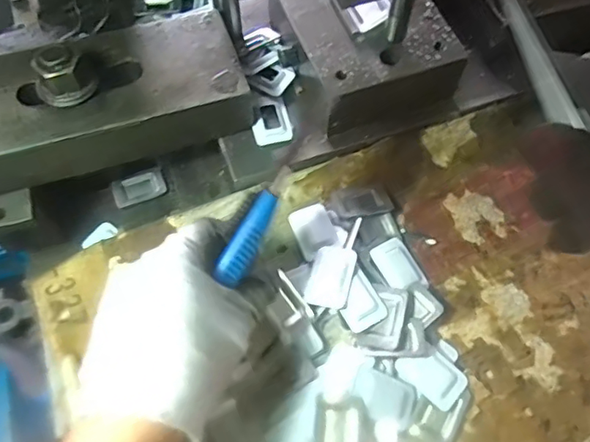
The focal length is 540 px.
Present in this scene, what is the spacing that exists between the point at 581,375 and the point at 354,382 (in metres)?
0.15

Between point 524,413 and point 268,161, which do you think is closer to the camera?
point 524,413

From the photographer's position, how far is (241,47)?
1.327ft

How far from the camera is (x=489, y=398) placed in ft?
1.06

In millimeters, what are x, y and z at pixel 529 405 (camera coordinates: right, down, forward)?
(142, 112, 324)

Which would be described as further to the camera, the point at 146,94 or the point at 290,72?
the point at 290,72

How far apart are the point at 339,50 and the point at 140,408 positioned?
0.817ft

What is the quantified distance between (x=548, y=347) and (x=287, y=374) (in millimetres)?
166

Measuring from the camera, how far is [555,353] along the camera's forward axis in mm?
336

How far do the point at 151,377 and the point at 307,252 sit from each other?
0.14 m

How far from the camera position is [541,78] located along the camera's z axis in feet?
0.97

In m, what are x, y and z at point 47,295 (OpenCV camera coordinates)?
(-0.156, 0.047, 0.337)

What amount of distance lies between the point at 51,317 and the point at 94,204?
110mm

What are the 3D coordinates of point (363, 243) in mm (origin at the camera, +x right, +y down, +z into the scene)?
(46, 15, 363)

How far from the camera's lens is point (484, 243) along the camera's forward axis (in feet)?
1.20

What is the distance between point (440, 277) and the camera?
0.35 metres

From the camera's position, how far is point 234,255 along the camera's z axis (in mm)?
286

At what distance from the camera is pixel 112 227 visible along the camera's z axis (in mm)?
410

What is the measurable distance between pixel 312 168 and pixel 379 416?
0.17m

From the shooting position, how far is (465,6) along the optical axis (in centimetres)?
40.8

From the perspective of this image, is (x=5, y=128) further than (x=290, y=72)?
No
